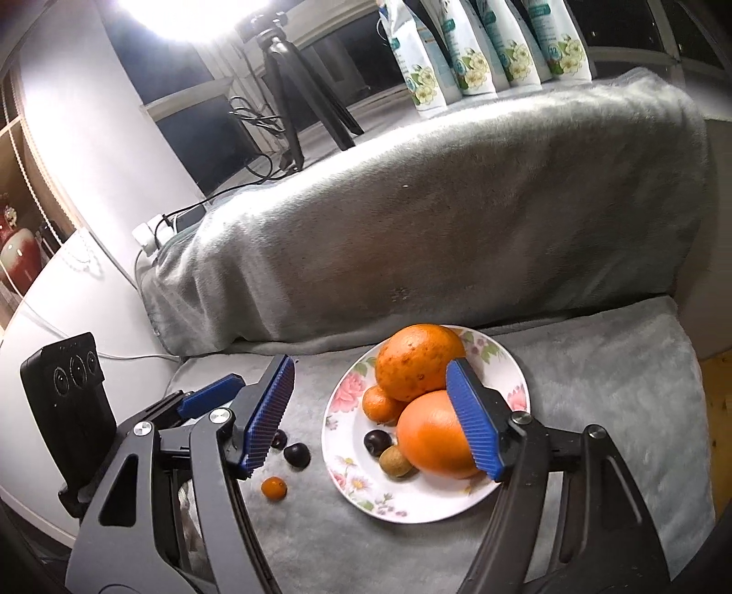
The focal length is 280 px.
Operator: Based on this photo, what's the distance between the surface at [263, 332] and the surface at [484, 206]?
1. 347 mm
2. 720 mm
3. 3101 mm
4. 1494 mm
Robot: 1. 347 mm
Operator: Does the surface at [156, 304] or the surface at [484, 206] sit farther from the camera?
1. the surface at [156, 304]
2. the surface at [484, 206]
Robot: 1. the surface at [156, 304]
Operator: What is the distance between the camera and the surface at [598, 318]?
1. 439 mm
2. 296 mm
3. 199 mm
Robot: 3. 199 mm
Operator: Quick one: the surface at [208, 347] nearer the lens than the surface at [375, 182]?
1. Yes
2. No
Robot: 2. No
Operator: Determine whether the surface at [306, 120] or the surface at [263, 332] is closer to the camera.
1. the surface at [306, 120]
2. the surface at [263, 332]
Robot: 2. the surface at [263, 332]
